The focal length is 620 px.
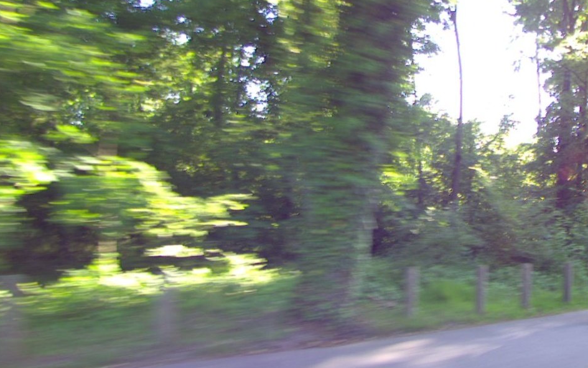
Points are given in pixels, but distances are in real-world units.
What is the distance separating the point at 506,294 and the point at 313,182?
6.18m

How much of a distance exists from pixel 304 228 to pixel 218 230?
6.09 metres

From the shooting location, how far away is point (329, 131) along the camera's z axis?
802 cm

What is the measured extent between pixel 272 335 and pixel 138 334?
5.11ft

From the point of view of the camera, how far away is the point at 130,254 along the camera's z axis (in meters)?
10.9

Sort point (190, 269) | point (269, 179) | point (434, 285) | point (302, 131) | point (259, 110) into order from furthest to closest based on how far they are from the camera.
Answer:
point (259, 110)
point (269, 179)
point (434, 285)
point (190, 269)
point (302, 131)

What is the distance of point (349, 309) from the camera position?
8041mm

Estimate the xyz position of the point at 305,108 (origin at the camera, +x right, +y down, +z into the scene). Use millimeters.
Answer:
(166, -963, 8407)

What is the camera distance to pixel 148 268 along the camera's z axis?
10.7 metres

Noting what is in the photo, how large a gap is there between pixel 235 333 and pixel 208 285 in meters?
1.74

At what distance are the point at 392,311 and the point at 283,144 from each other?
3.14 m

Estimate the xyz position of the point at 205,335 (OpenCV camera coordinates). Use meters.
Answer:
(-1.03, 1.71, 7.19)

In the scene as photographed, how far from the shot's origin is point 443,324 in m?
9.14

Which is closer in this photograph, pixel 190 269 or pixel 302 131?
pixel 302 131

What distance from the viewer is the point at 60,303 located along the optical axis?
25.2ft

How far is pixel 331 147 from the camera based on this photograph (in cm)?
801

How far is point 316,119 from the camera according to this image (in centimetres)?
827

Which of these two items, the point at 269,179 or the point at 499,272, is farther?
the point at 269,179

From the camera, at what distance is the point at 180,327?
7580mm

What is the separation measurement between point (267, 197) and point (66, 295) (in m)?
9.38

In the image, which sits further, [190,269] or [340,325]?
[190,269]

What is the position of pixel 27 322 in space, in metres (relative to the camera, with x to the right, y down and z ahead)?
(-3.12, 1.57, 7.37)

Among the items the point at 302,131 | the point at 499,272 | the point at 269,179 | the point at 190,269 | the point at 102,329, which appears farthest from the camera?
the point at 269,179
